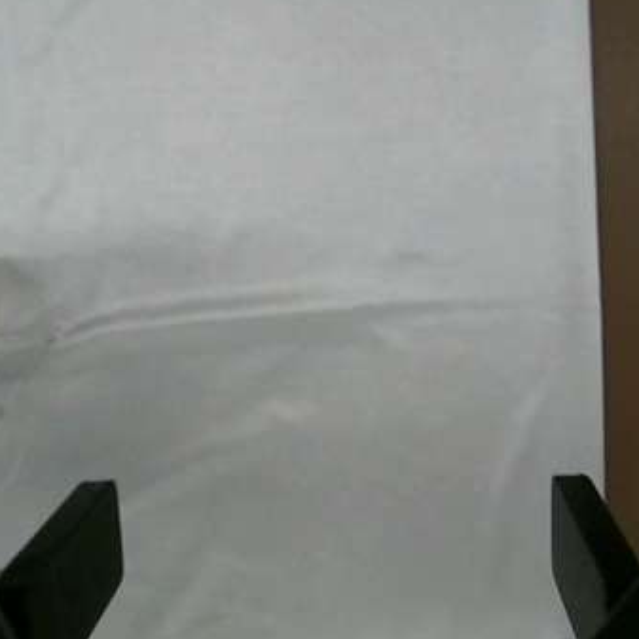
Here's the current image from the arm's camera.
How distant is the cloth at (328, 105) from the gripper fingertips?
About 41.6 centimetres.

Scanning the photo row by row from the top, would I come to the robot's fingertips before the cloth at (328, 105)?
No.

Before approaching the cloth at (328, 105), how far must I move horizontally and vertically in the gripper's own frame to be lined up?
Left 2.9 centimetres / up 10.1 centimetres.

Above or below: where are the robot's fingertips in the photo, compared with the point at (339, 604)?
Above.

